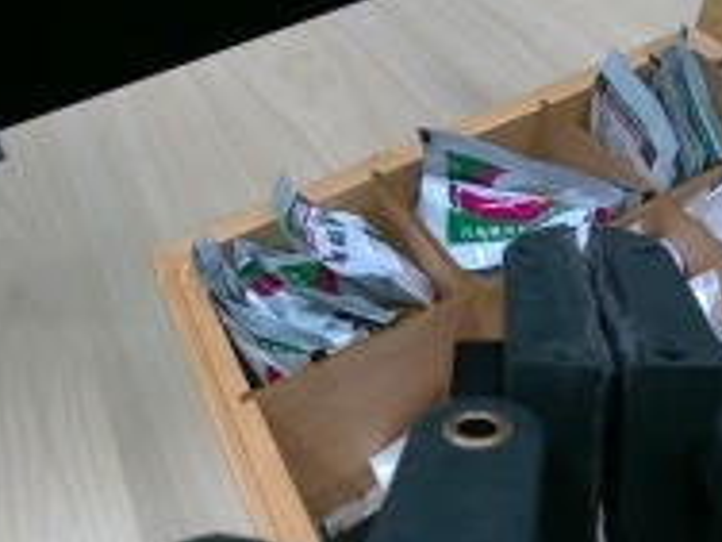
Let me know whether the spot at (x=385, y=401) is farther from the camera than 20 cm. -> Yep
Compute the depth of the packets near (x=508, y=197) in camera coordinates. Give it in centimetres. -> 27.8 cm
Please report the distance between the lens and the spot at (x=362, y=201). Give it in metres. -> 0.295 m
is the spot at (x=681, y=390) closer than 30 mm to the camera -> Nope
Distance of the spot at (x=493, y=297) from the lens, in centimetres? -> 24.3 cm
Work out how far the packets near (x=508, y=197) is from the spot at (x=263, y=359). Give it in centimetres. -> 9.6 cm
